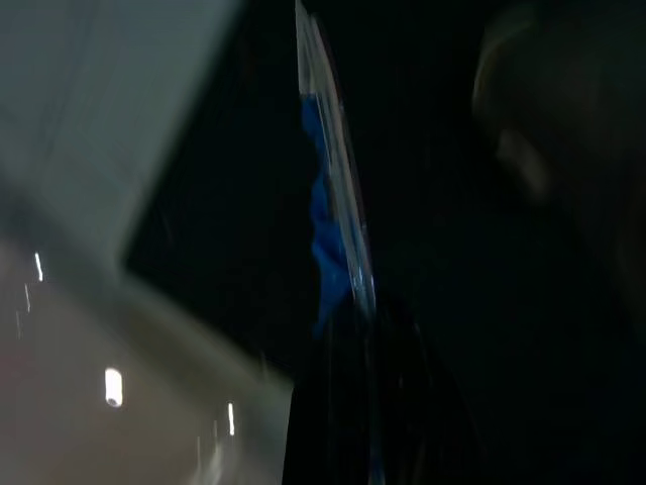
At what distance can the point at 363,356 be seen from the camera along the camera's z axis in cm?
8.4

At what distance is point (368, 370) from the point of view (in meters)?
0.081

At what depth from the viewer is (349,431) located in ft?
0.232
